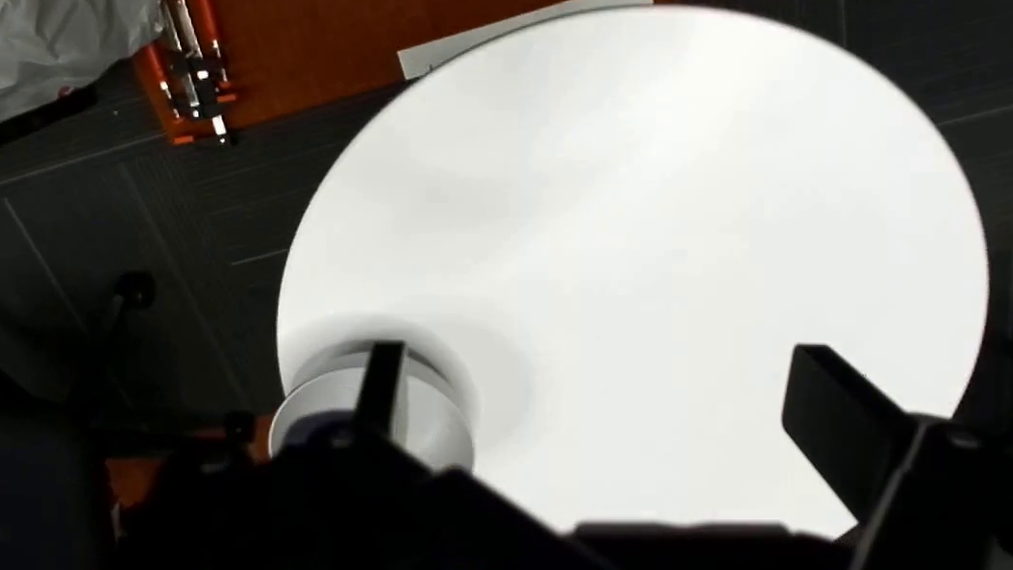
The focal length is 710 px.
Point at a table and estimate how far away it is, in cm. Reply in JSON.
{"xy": [659, 210], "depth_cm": 55.1}
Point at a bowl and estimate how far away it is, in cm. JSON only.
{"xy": [439, 427], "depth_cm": 60.6}
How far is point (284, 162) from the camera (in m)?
1.29
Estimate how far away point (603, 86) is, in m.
0.50
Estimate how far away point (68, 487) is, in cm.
104.9
